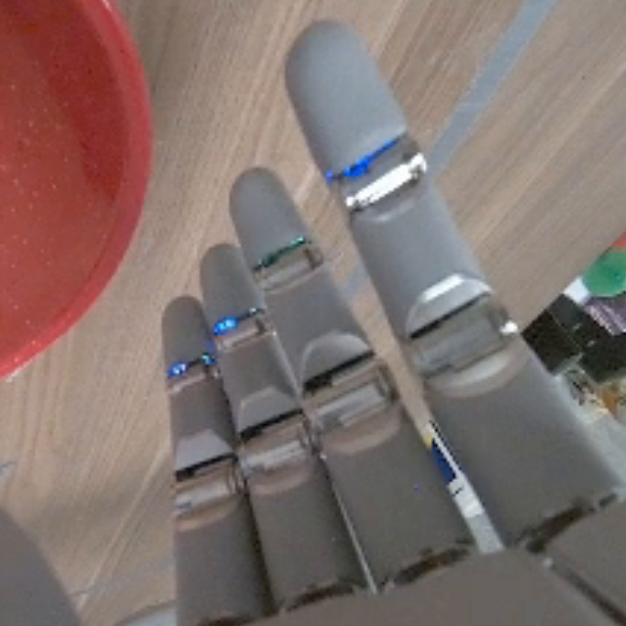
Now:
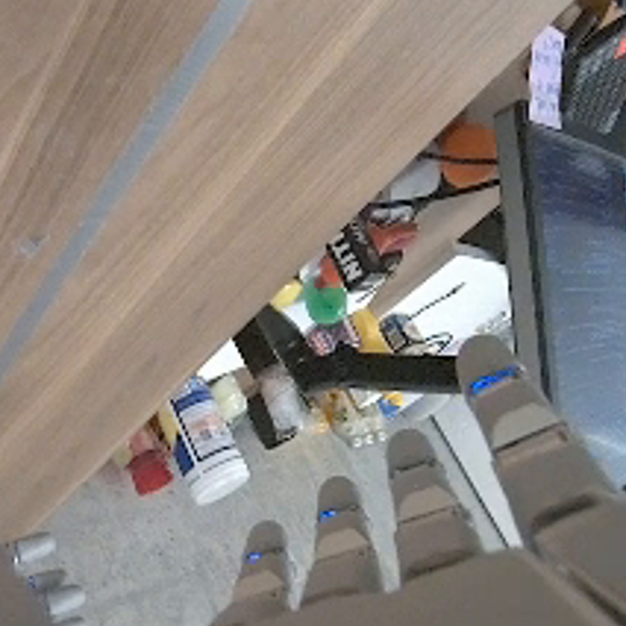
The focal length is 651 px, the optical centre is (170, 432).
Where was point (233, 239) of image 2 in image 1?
[543, 217]
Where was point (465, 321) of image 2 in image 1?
out of view
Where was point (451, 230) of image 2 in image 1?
out of view
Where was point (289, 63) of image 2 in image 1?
out of view
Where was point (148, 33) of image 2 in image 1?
out of view
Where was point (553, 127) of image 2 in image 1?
out of view
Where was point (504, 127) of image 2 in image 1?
out of view
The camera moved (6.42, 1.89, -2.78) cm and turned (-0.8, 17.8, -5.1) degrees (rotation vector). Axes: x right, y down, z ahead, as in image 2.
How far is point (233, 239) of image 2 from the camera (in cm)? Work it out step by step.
Same point in image 1: (543, 217)
Lens distortion: small, but non-square pixels can throw off triangulation
Estimated depth ≈ 51.0 cm
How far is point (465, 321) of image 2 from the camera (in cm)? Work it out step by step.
Same point in image 1: out of view, so can't triangulate
Estimated depth ≈ 171.1 cm
